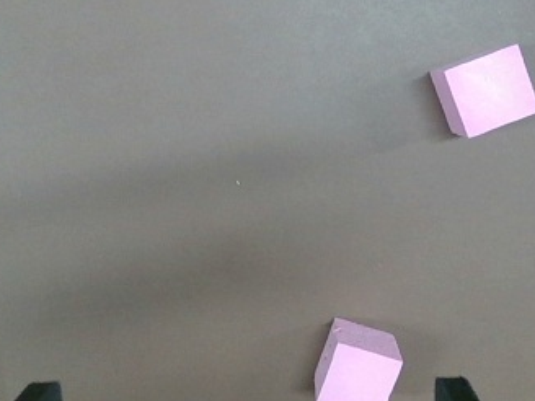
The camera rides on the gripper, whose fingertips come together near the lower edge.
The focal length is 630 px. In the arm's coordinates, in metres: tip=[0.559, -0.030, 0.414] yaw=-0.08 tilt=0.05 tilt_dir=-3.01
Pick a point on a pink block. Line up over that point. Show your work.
Pink block: at (486, 93)
Spot straight below the gripper: (297, 165)
Error right in the image ≈ 0.155 m
Error up in the image ≈ 0.065 m
Image right, in the arm's axes = (cos(yaw), sin(yaw)) = (cos(-0.08), sin(-0.08)) = (0.997, -0.080)
Image up, in the arm's axes = (-sin(yaw), cos(yaw)) = (0.080, 0.997)
Move = error right × image right + error up × image up = 0.155 × (0.997, -0.080) + 0.065 × (0.080, 0.997) = (0.160, 0.052) m
Target = tip + move = (0.559, -0.030) + (0.160, 0.052) = (0.719, 0.022) m
Distance to move = √(0.160² + 0.052²) = 0.168 m
Lined up before moving (within 0.02 m)? 0.168 ≥ 0.02, so no
